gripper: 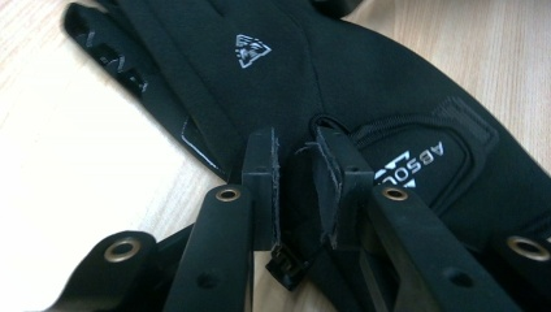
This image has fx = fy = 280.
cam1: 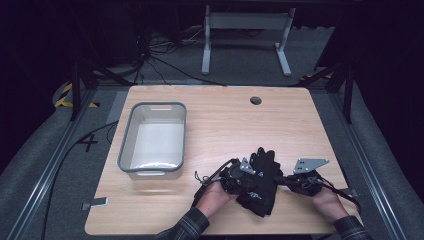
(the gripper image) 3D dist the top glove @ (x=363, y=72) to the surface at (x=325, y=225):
0.064 m
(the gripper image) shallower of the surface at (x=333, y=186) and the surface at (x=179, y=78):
the surface at (x=333, y=186)
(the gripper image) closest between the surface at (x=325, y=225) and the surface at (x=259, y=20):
the surface at (x=325, y=225)
